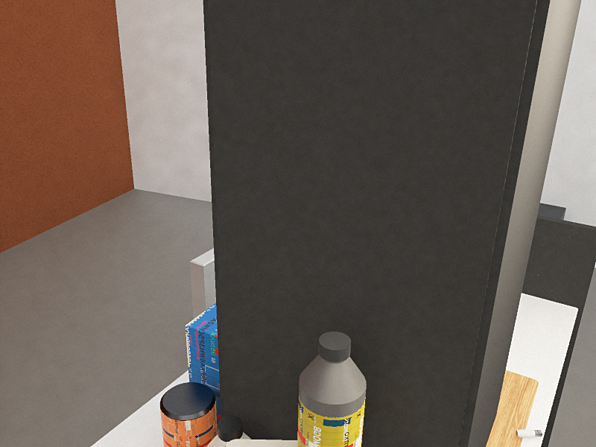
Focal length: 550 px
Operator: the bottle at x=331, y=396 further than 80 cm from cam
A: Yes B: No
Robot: B
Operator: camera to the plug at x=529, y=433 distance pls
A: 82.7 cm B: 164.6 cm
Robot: A
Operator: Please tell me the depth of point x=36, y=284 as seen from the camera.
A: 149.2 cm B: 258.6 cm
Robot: B
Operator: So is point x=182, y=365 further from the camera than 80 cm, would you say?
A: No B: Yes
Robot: B
